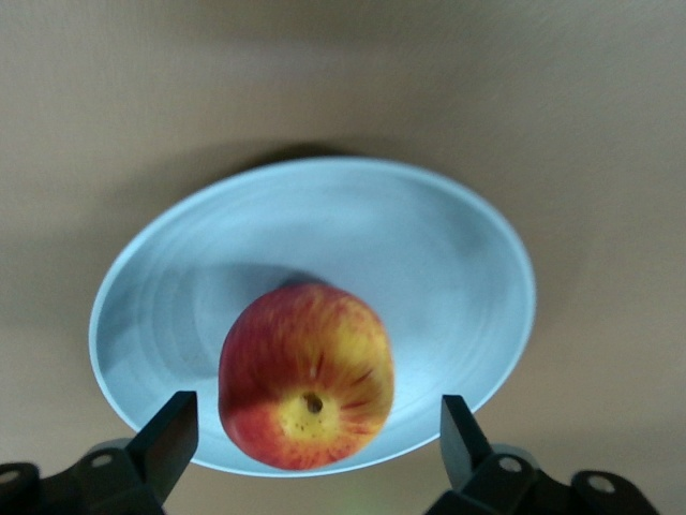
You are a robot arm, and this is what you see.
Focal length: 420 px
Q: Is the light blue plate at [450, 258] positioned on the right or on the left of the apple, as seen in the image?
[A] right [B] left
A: A
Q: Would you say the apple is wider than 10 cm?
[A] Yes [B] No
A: B
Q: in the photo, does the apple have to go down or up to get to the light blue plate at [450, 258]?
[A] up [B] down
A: A
